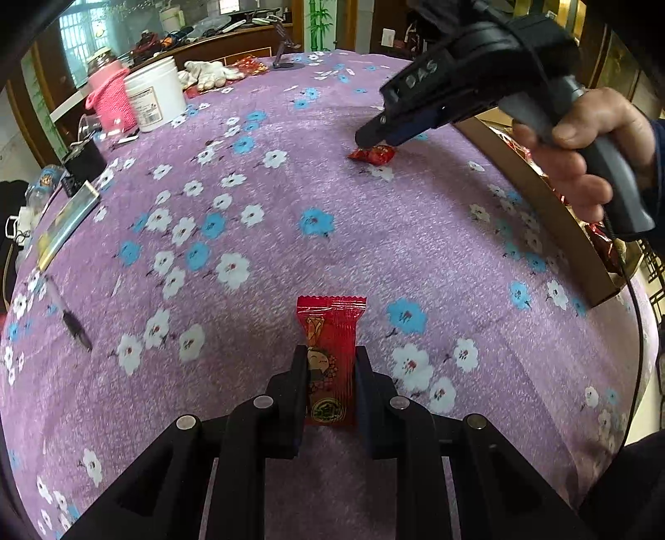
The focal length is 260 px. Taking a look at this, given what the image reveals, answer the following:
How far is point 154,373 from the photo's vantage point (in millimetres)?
119

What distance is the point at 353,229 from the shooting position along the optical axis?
0.17m

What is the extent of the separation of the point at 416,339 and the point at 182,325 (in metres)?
0.14

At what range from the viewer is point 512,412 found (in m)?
0.11

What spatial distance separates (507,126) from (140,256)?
1.691ft

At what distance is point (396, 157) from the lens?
0.22 metres

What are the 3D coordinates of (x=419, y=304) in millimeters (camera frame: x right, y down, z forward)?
(55, 11, 146)

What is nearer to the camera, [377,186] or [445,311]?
[445,311]

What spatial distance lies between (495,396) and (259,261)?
168 millimetres

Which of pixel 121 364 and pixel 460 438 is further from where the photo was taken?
pixel 121 364

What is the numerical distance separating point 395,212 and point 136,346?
0.20m

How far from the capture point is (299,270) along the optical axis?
15.4 cm

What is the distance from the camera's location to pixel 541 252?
0.17 meters

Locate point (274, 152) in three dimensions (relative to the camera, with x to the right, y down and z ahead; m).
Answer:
(-0.050, -0.124, 0.209)

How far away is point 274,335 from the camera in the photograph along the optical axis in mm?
135

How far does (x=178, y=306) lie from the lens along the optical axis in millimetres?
140

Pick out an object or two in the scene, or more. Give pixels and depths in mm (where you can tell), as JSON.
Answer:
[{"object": "pink knitted holder", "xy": [110, 100]}, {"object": "white tub", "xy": [156, 96]}, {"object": "tall red snack packet", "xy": [331, 332], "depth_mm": 114}, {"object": "purple flowered tablecloth", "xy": [291, 249], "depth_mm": 161}, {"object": "cardboard box", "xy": [540, 195]}]

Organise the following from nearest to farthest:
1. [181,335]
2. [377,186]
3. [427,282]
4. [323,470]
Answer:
[323,470] < [181,335] < [427,282] < [377,186]
